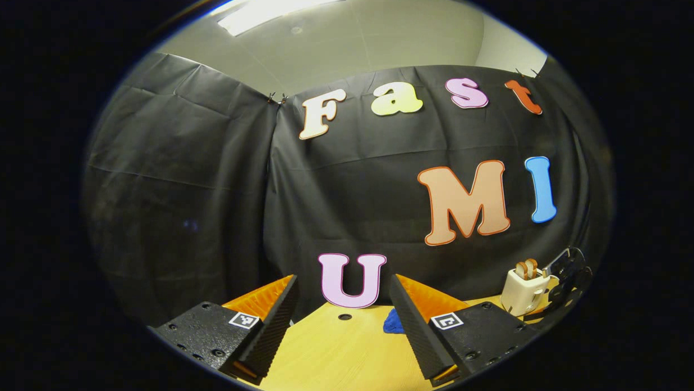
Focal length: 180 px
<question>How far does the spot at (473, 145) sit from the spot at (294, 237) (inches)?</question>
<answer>Looks like 34.9 in.</answer>
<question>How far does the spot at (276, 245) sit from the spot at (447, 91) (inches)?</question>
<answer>Looks like 46.2 in.</answer>
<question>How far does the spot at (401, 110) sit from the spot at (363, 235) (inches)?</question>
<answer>Looks like 25.3 in.</answer>
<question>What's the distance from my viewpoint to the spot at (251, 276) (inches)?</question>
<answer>That's 24.7 in.</answer>
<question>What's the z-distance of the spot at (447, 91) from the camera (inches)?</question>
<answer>It's roughly 25.2 in from the lens.</answer>
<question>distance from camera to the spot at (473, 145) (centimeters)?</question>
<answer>It's roughly 56.6 cm from the lens.</answer>
